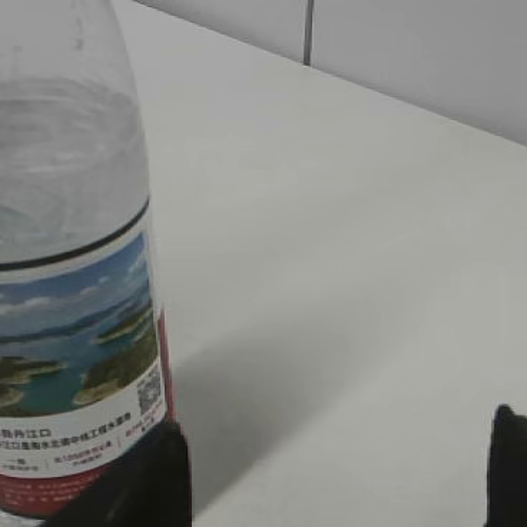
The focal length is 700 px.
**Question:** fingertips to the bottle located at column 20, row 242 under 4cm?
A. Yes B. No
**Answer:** B.

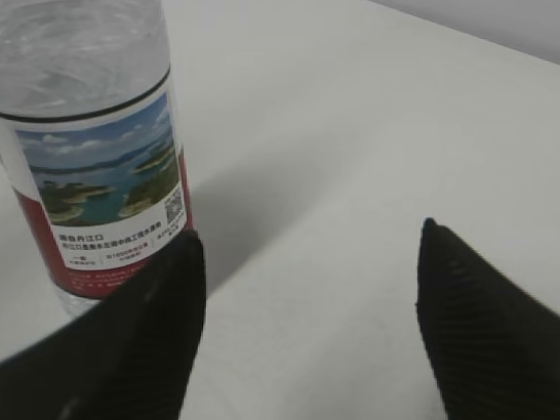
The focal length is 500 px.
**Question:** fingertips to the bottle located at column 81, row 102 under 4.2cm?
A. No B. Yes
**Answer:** A.

